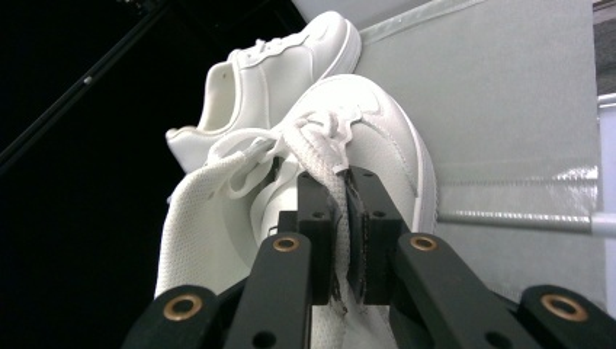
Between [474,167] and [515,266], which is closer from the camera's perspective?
[515,266]

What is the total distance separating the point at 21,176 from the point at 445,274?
1228 mm

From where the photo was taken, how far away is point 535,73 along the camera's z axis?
0.689ft

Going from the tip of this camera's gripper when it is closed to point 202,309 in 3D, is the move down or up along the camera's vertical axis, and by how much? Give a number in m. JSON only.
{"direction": "down", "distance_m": 0.017}

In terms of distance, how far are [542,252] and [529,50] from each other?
15.4 centimetres

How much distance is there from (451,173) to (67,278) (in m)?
1.237

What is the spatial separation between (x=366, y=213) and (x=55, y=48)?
1.276 m

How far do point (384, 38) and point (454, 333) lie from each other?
36.8cm

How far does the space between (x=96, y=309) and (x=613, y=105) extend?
1388 mm

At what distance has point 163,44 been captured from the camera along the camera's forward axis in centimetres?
121.0

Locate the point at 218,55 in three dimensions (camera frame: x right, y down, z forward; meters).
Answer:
(-0.382, -0.509, 1.359)

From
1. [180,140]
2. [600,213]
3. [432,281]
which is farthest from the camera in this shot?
[180,140]

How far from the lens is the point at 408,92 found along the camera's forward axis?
0.280 meters

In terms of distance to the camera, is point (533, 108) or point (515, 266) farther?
point (533, 108)

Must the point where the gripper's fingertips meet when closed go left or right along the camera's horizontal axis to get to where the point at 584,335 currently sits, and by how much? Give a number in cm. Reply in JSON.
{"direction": "right", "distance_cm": 3.4}

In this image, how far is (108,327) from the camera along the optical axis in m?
1.096

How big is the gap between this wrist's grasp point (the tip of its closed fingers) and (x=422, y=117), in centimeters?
17.0

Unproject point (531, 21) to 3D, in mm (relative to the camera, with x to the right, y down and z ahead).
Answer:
(172, -117, 241)

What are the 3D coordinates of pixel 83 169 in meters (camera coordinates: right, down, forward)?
(-0.740, -0.015, 1.038)

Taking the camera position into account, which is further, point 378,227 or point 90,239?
point 90,239

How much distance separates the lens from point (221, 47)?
4.373 feet

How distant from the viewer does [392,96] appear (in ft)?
0.953

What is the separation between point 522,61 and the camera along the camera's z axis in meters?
0.223

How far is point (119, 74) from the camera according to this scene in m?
1.105

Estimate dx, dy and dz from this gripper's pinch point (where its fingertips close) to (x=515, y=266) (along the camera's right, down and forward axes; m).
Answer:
(0.094, 0.039, 0.043)

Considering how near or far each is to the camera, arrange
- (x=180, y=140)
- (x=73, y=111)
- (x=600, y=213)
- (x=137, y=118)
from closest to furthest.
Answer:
1. (x=600, y=213)
2. (x=180, y=140)
3. (x=73, y=111)
4. (x=137, y=118)

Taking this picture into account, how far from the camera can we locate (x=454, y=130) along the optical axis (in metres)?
0.223
